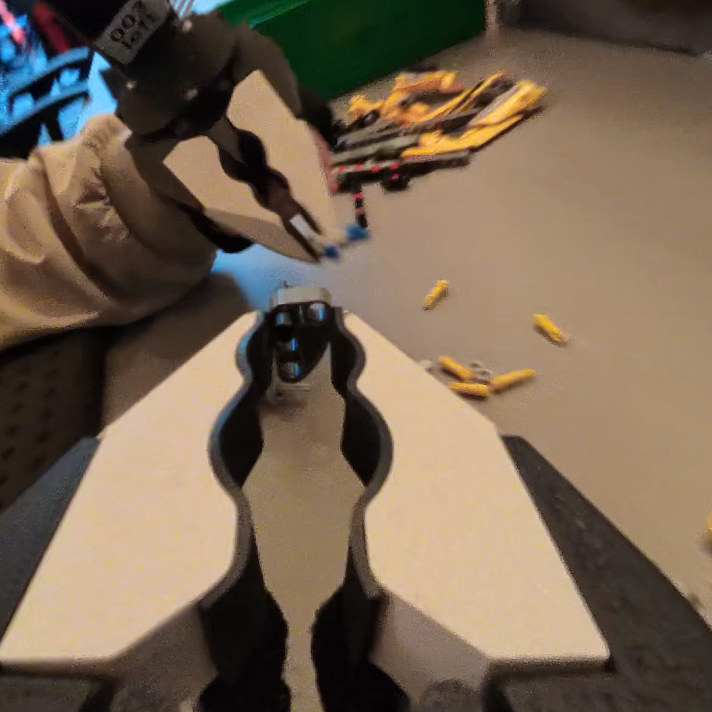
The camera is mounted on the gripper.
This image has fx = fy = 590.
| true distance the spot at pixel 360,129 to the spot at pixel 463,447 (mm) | 521 |
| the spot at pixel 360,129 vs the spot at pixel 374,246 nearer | spot at pixel 374,246 |
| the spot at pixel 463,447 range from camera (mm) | 94 |
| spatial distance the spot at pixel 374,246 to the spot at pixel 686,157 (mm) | 200 |
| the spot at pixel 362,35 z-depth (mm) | 644 |
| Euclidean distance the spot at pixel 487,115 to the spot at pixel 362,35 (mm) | 233 |
